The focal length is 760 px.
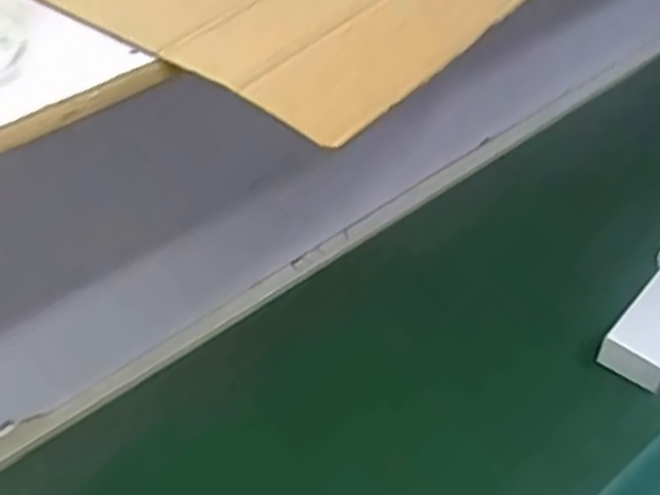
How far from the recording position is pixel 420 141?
0.948m

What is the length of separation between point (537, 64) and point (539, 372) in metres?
0.409

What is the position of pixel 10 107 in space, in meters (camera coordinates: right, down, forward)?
(-0.165, -0.072, 0.397)

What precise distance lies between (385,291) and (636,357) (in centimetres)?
32.7

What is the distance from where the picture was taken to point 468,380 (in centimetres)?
95.7

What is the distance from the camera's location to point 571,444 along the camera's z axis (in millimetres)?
907

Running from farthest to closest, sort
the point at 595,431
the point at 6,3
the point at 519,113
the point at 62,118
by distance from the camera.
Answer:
the point at 519,113
the point at 595,431
the point at 6,3
the point at 62,118

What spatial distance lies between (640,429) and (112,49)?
70.7 centimetres

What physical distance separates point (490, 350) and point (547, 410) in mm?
99

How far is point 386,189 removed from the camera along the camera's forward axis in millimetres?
986

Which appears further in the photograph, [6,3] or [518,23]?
[518,23]

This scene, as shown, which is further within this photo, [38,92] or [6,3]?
[6,3]

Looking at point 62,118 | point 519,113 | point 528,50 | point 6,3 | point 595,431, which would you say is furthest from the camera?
point 519,113

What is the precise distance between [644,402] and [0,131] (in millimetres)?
724

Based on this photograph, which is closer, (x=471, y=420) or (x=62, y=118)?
(x=62, y=118)

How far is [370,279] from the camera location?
972mm

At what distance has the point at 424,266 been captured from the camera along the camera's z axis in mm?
953

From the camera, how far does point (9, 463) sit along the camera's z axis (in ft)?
2.543

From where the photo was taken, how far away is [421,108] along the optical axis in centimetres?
92.8

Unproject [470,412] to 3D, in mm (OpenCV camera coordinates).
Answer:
(178, 210, 963)

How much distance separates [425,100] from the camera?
924 mm

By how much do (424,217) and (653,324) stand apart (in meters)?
0.307

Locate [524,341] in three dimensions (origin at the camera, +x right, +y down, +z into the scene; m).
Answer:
(0.237, 0.115, 0.922)
